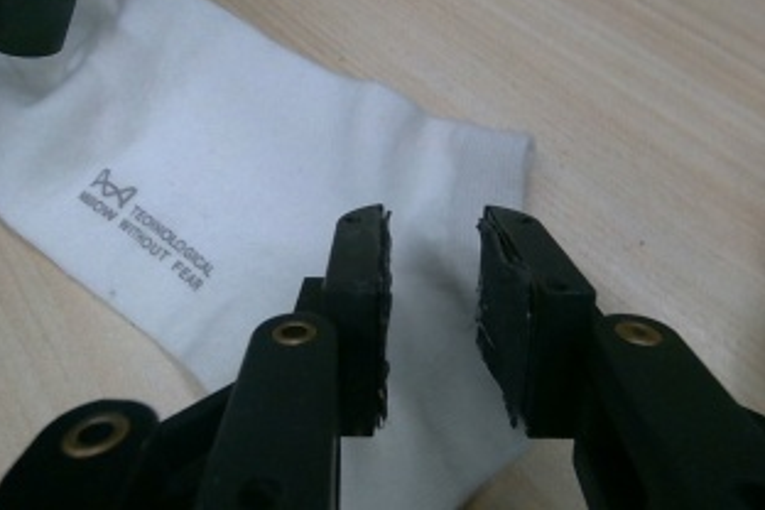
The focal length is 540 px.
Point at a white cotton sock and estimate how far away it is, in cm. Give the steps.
Position in the image: (172, 150)
Edges: (165, 346), (381, 89)
Apparent span = sqrt((381 - 165)^2 + (346 - 89)^2) = 336 px
Actual span: about 8.2 cm
Depth = focal length * actual span / apparent span = 540 * 8.2 / 336 = 13.2 cm
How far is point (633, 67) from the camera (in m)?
0.140
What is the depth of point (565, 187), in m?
0.128
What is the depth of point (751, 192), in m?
0.123
